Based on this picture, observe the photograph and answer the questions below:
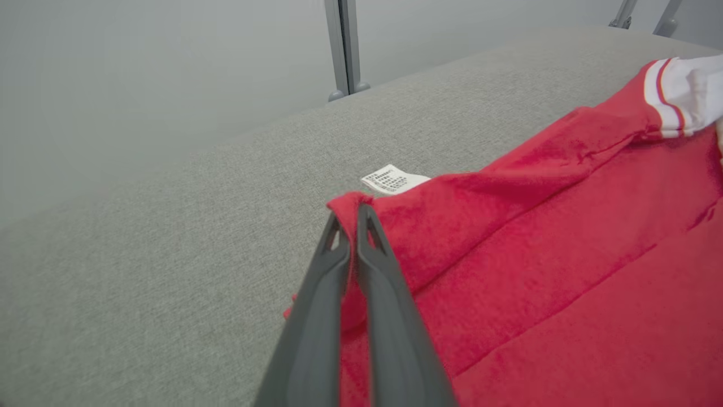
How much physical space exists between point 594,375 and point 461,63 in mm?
375

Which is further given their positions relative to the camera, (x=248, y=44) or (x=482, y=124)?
(x=248, y=44)

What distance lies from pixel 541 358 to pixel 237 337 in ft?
0.481

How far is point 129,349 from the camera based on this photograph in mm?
144

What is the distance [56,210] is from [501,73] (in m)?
0.506

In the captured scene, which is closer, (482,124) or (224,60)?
(482,124)

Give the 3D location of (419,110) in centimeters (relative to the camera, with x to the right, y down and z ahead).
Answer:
(6.2, -8.9, 28.7)

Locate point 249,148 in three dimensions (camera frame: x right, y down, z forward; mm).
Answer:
(-113, -50, 286)

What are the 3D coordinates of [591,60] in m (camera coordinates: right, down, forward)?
(0.298, -0.175, 0.340)

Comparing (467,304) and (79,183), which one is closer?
(467,304)

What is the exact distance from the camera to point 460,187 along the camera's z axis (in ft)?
0.548

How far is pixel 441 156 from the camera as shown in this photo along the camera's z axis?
0.224 metres

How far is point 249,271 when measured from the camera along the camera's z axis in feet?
0.557

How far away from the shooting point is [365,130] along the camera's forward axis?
27.0 cm

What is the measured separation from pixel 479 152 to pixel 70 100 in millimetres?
621

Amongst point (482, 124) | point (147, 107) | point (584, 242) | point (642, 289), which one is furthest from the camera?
point (147, 107)

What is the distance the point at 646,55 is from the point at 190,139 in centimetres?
76.3

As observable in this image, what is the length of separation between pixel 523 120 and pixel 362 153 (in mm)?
151

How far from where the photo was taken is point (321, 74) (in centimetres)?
59.8

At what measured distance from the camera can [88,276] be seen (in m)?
0.184

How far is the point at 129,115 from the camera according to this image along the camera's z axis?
48.1 centimetres

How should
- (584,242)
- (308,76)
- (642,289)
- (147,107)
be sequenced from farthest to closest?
1. (308,76)
2. (147,107)
3. (584,242)
4. (642,289)

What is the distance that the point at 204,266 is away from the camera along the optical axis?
17.6 cm
